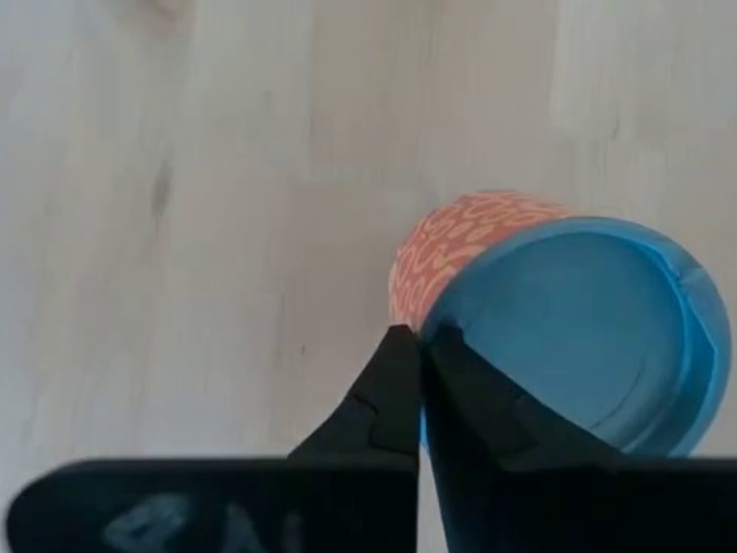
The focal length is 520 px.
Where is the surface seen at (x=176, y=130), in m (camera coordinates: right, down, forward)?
(-0.074, -0.056, 0.192)

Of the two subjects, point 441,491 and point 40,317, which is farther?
point 40,317

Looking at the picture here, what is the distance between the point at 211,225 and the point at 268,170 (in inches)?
1.20

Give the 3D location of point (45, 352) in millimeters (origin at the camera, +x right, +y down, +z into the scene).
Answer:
(-125, 29, 192)

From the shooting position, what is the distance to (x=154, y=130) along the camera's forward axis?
0.192 meters

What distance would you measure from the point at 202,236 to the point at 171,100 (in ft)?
0.176

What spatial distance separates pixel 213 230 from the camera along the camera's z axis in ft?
0.632

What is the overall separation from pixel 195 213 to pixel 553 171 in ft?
0.453

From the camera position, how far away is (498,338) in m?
0.119

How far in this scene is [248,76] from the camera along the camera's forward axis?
0.192 metres

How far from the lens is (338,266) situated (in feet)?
0.635

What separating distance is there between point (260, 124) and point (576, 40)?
0.125 metres

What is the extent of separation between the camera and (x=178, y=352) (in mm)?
193

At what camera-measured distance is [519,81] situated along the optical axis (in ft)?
0.637

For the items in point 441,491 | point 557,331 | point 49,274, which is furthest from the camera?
point 49,274

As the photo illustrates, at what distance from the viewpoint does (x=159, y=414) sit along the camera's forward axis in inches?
7.60
